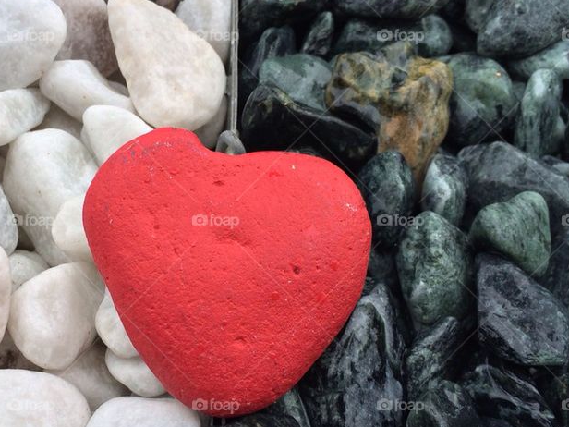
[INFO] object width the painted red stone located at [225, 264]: 8.3 centimeters
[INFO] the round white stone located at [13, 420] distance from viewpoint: 30.4 centimeters
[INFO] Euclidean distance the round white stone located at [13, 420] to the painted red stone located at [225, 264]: 7.5 centimeters
